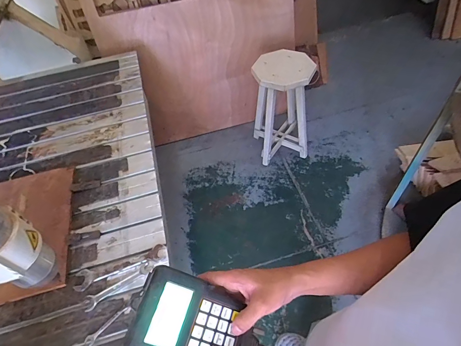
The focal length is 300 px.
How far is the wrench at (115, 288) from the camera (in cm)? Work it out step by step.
Opposite edges: (88, 304), (157, 261)
Real size across the view ≈ 21.8 cm
Size in pixels = √((157 − 88)² + (304 − 261)²) = 81 px
Depth = focal length × real size / size in pixels = 300 × 21.8 / 81 = 80.7 cm
